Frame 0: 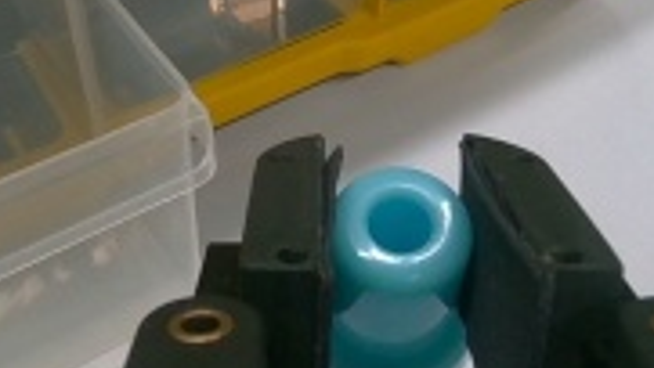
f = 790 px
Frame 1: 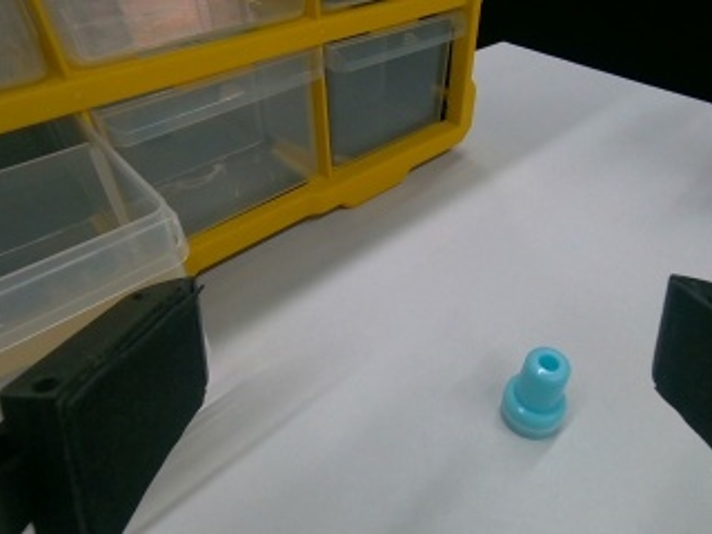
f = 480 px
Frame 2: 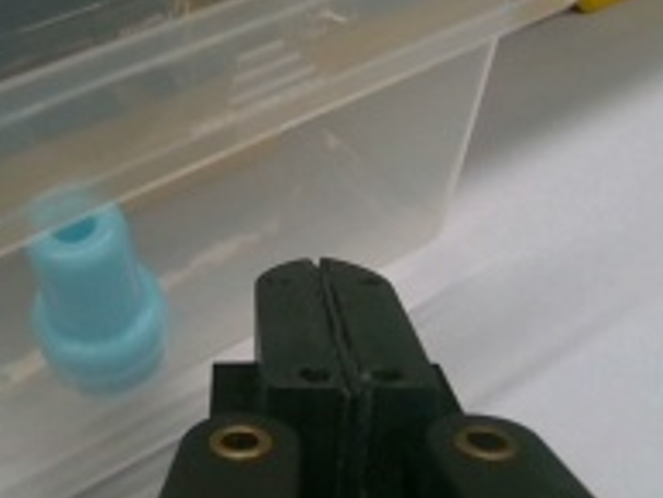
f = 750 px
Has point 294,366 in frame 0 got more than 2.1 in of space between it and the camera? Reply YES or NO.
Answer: YES
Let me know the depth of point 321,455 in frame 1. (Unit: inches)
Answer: 7.9 in
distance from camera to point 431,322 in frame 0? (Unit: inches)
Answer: 3.7 in
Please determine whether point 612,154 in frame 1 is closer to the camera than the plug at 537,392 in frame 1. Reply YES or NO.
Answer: NO
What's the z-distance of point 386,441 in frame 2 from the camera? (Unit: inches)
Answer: 3.1 in
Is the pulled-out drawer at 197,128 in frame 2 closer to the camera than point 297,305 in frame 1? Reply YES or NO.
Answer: YES
